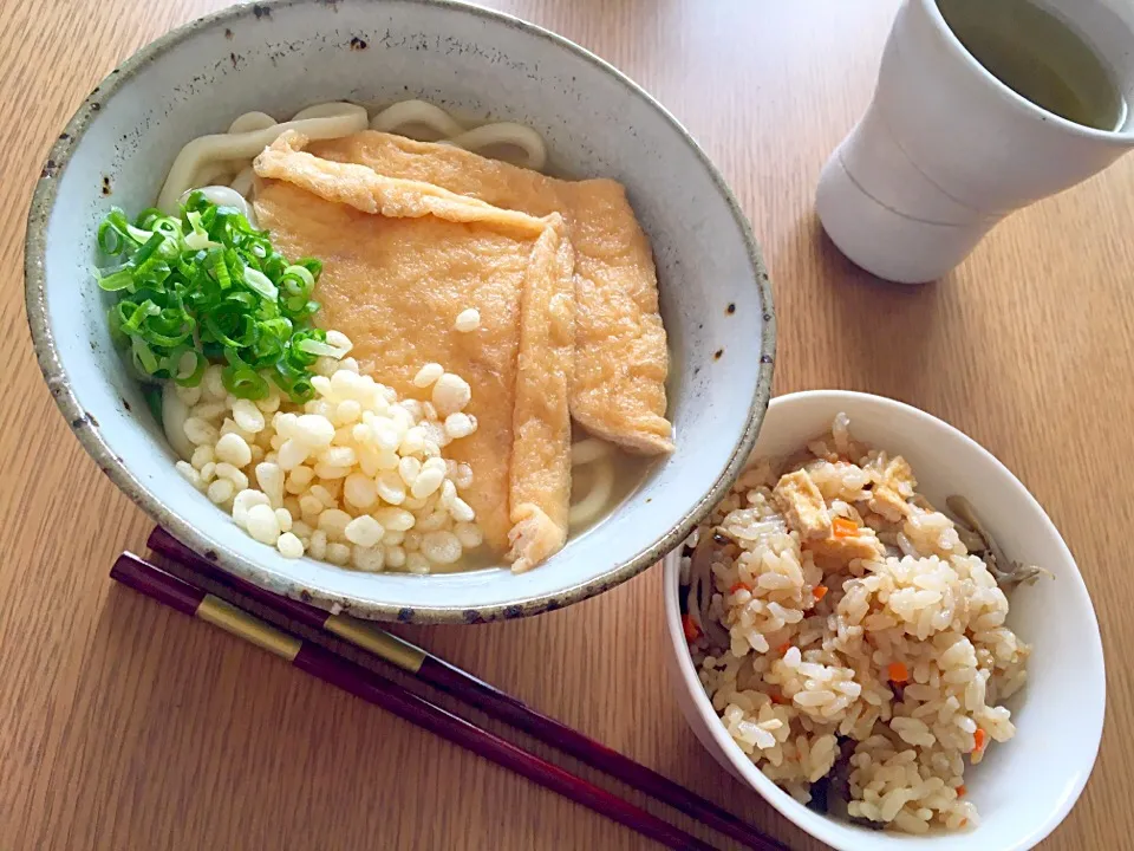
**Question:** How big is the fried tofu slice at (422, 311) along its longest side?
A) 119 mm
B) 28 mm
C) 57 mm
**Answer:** A)

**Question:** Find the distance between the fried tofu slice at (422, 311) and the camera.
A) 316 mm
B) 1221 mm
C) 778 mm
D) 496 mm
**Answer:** A)

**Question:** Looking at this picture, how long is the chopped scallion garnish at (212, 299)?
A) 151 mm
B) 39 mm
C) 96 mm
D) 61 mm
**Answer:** D)

